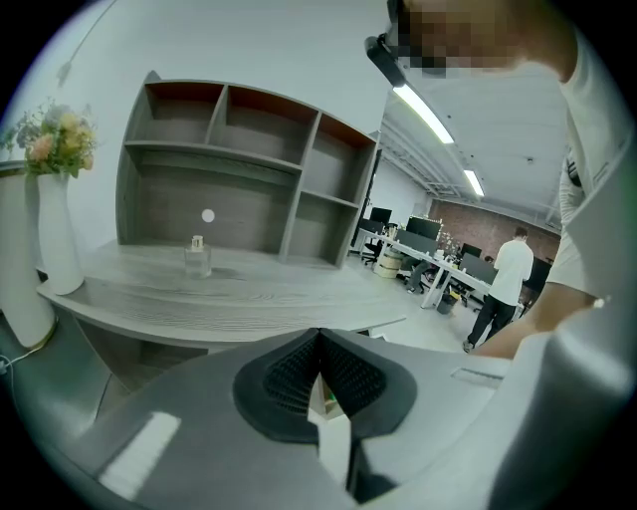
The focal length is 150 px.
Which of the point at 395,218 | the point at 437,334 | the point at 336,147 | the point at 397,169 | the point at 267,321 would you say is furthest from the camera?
the point at 395,218

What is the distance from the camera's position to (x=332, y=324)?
0.301 m

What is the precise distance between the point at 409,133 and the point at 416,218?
1632 mm

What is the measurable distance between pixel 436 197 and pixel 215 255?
19.184 ft

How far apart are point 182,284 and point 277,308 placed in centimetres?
23.3

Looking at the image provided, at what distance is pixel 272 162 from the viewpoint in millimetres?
412

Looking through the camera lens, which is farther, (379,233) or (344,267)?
(379,233)

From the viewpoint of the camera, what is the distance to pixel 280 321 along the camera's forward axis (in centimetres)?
27.4

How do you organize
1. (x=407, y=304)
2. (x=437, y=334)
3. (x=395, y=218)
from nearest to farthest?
1. (x=437, y=334)
2. (x=407, y=304)
3. (x=395, y=218)

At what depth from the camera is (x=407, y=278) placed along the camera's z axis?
2922 mm

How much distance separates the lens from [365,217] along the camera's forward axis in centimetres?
376.0

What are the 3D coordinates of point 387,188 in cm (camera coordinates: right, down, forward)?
(189.8, -172.9, 364.7)

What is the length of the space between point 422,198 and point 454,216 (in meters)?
1.168

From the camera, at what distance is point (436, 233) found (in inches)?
76.22

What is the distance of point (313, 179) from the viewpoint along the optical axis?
57.7cm

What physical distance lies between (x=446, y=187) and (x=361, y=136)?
192.83 inches

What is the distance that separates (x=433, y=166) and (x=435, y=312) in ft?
10.316

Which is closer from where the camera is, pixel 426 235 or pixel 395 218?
pixel 426 235

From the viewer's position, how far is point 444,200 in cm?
377.2

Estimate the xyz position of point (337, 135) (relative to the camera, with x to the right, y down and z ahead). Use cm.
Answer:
(8.3, -47.4, 51.4)

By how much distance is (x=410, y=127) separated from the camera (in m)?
1.913

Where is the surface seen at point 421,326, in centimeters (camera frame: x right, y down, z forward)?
(128.2, 90.6, 151.7)

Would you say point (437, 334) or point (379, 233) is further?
point (379, 233)
